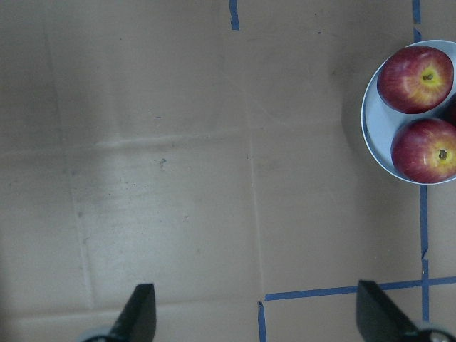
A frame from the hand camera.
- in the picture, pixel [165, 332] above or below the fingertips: Below
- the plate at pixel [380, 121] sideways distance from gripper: Right by 18.5 centimetres
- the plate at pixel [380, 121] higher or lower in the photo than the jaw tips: Higher
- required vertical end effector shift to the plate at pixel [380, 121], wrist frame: Up by 9.5 centimetres
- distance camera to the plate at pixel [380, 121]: 43.6 centimetres
